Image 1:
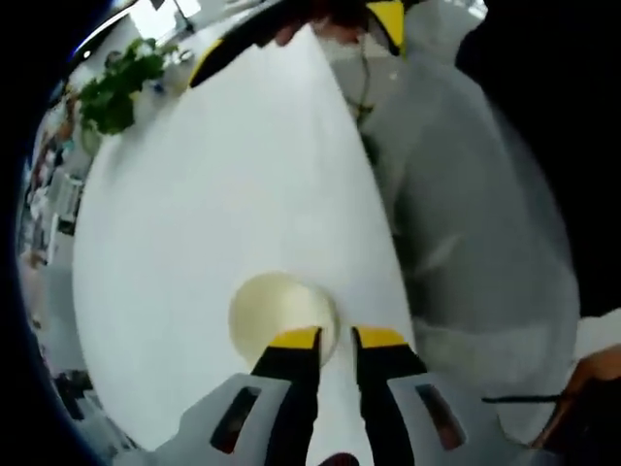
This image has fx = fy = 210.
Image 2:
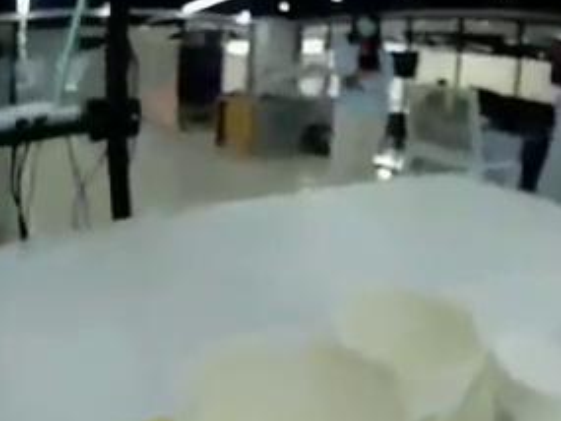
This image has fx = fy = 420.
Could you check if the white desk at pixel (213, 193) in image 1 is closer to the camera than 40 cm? yes
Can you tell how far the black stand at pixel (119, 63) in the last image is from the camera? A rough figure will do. The range from the camera to the black stand at pixel (119, 63) in the last image is 59 cm.
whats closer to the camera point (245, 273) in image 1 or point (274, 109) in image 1 Between point (245, 273) in image 1 and point (274, 109) in image 1, the one more in the foreground is point (245, 273) in image 1.
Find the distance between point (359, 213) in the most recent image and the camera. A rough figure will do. From the lens, point (359, 213) in the most recent image is about 61 cm away.
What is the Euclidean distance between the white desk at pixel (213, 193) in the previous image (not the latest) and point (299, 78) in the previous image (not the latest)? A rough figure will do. The Euclidean distance from the white desk at pixel (213, 193) in the previous image (not the latest) to point (299, 78) in the previous image (not the latest) measures 28 cm.
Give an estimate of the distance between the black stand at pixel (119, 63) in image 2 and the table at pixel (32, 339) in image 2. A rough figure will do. The distance separating the black stand at pixel (119, 63) in image 2 and the table at pixel (32, 339) in image 2 is roughly 46 cm.
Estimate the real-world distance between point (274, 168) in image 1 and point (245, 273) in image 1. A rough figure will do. The vector from point (274, 168) in image 1 to point (245, 273) in image 1 has a length of 15 cm.
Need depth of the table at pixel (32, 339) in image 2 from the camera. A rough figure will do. Looking through the camera, the table at pixel (32, 339) in image 2 is about 27 cm away.
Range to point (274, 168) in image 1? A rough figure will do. Along the camera's viewing axis, point (274, 168) in image 1 is 27 cm out.
